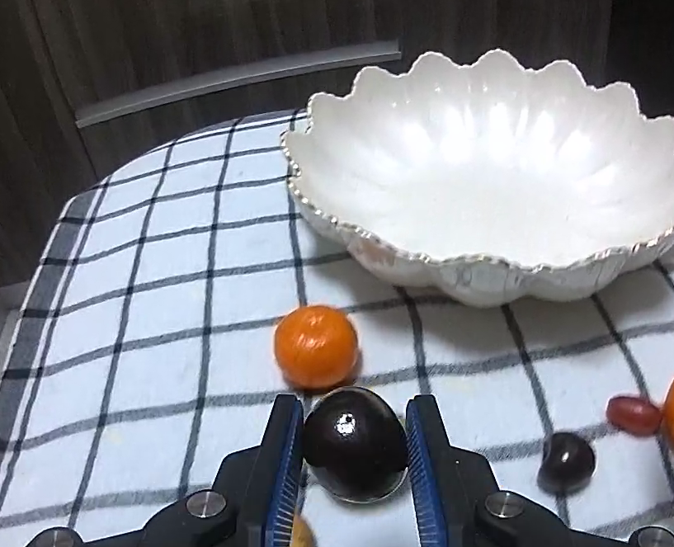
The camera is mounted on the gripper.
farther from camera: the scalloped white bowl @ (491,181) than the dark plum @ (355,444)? yes
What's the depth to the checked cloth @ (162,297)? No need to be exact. 33 cm
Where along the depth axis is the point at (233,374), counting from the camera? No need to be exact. 28 cm
